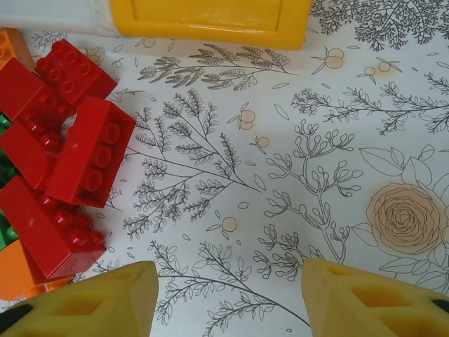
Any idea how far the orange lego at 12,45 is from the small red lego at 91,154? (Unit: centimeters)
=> Estimated: 12.8 centimetres.
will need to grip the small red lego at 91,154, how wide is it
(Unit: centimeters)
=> 3.5 centimetres wide.
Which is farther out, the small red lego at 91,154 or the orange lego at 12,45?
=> The orange lego.
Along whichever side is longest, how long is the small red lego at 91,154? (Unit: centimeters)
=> 6.2 centimetres, roughly.
